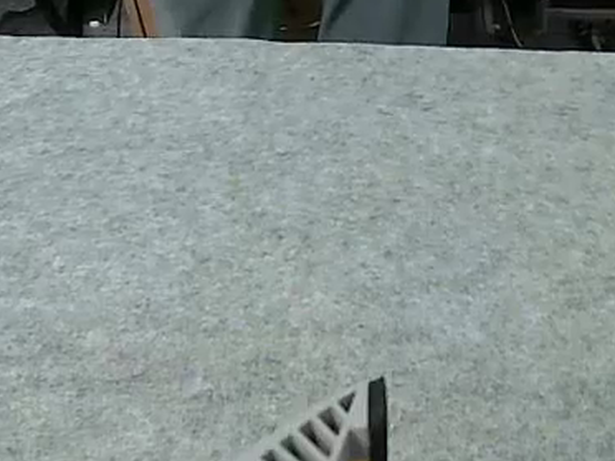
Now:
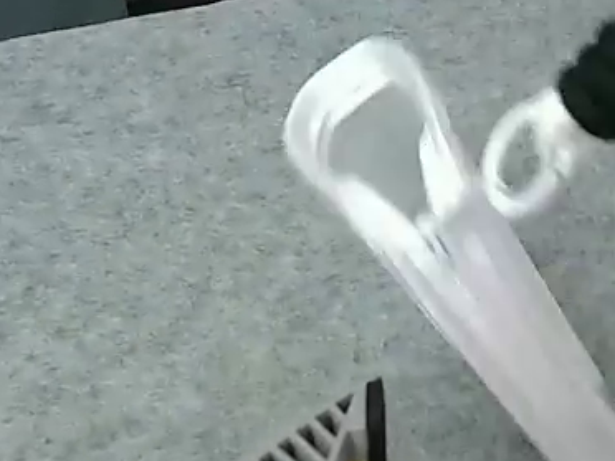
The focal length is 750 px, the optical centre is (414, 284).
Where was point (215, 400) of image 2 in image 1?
[493, 343]
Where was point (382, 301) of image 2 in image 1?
out of view
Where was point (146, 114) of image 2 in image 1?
[489, 119]
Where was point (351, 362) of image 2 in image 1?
[612, 350]
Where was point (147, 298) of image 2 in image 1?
[459, 252]
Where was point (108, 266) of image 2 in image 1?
[435, 221]
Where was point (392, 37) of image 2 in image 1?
out of view
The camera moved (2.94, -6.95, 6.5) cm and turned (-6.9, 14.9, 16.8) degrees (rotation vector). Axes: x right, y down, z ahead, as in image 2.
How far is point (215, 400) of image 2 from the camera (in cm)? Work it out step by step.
Match in image 1: (493, 343)
Lens distortion: small
With the camera's turn undone = (493, 343) rotated by (6.9, -14.9, -16.8) degrees = (300, 257)
Shift in y = 257 − 400 = -143 px
Pixels from centre = 257 − 284 = -27 px
Depth = (focal length × move down − pixels from centre × move ahead) ÷ shift = (750 × (-6.95) − (-27) × 6.5) ÷ (-143) = (-5212.5 − (-175.5)) ÷ (-143) = -5037 ÷ (-143) = 35.2 cm
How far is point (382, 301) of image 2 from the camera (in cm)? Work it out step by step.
Match in image 1: out of view, so can't triangulate
Estimated depth ≈ 38.7 cm
